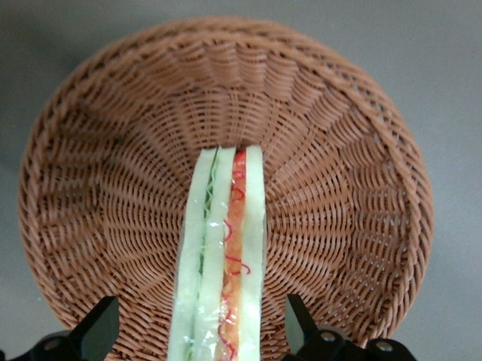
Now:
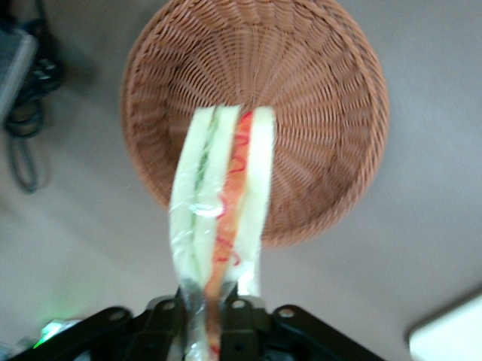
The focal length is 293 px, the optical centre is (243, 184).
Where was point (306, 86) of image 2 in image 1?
[305, 175]
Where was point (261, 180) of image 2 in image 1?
moved
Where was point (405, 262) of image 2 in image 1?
out of view
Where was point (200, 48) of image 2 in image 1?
[153, 116]
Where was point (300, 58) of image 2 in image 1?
[297, 136]
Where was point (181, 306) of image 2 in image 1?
on the gripper
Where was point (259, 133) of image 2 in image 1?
moved
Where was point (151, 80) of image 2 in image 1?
[73, 160]
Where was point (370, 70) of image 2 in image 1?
[409, 165]
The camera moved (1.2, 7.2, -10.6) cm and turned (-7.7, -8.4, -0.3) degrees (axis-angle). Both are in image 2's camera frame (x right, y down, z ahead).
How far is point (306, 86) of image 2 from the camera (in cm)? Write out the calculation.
Match in image 1: (305, 175)
Lens distortion: small
Corrected for the turn = (305, 175) rotated by (7.7, 8.4, 0.3) degrees = (353, 134)
Shift in y = 134 − 86 = 48 px
Pixels from centre = 134 − 184 = -50 px
Depth = (focal length × move down − pixels from centre × move ahead) / shift = (293 × 7.2 − (-50) × (-10.6)) / 48 = (2109.6 − 530) / 48 = 1579.6 / 48 = 32.9 cm
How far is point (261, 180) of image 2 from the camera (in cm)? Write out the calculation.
Match in image 1: it moved, so can't triangulate
Depth ≈ 13.8 cm
